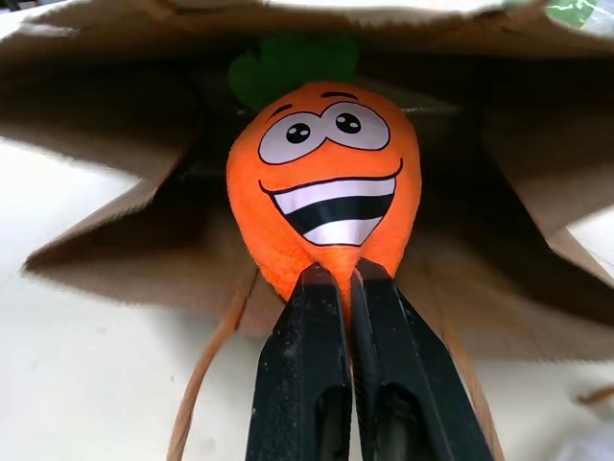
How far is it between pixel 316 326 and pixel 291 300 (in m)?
0.011

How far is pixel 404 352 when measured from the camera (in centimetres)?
6.4

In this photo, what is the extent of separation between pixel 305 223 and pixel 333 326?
0.123ft

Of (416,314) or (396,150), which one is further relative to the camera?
(396,150)

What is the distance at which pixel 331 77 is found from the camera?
135mm

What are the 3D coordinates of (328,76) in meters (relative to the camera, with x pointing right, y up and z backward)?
(0.009, 0.055, -0.135)

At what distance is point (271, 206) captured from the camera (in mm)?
105

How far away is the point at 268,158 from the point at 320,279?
0.042 m

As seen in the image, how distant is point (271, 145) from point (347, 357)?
69mm

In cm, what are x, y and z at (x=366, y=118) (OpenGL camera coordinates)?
(1.9, 3.3, -11.3)

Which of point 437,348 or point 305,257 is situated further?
point 305,257

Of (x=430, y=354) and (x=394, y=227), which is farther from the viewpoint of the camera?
(x=394, y=227)

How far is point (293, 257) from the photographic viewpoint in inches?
4.04

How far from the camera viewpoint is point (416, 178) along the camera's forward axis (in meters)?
0.116

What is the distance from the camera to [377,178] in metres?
0.104

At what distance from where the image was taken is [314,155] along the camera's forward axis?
105 mm

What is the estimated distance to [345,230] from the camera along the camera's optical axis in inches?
3.87

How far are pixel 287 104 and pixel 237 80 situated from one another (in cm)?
2.9

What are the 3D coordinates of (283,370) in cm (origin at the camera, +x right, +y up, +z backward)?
(-0.3, -2.3, -6.2)

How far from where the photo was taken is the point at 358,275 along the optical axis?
8.8 centimetres
